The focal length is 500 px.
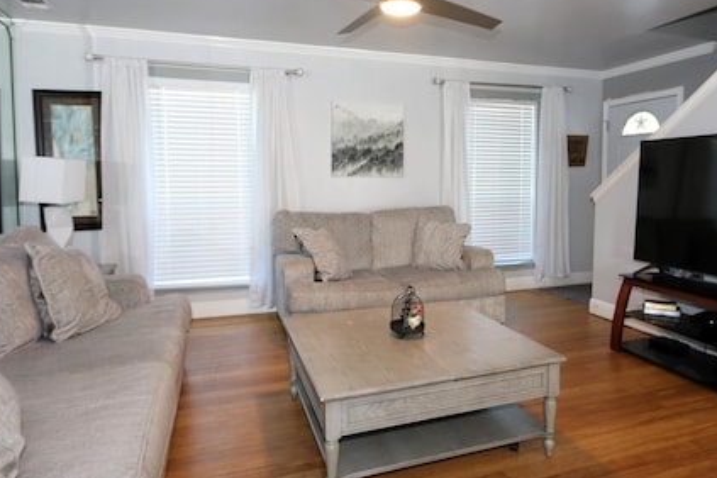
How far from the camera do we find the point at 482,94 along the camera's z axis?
5037 millimetres

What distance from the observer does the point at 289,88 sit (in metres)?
4.50

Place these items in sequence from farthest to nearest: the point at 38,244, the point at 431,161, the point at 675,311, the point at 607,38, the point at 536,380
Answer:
the point at 431,161 > the point at 607,38 > the point at 675,311 > the point at 38,244 > the point at 536,380

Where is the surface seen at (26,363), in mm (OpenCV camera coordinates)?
(-1333, 495, 2241)

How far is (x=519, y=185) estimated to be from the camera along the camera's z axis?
5.32 metres

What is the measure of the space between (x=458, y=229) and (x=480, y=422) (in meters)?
2.14

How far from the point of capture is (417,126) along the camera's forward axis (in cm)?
489

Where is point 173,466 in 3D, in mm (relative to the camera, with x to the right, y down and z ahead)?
(-793, 989, 2387)

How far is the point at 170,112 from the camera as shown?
4.38 meters

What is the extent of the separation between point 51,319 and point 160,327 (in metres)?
0.46

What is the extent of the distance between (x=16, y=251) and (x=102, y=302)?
1.50ft

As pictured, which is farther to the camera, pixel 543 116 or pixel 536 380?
pixel 543 116

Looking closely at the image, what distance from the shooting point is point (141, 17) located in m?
3.80

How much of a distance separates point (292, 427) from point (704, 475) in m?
1.89

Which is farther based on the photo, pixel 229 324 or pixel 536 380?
pixel 229 324

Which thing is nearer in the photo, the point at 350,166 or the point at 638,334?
the point at 638,334

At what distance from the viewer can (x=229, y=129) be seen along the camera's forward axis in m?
4.52

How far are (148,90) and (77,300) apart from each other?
2.29 m

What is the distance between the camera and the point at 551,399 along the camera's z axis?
2.25 meters

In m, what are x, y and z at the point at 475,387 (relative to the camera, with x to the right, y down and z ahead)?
(0.50, 0.62, 2.12)

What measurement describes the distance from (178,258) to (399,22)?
8.95 ft

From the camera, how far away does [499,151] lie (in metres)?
5.19

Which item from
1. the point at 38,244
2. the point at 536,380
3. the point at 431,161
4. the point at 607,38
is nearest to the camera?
the point at 536,380
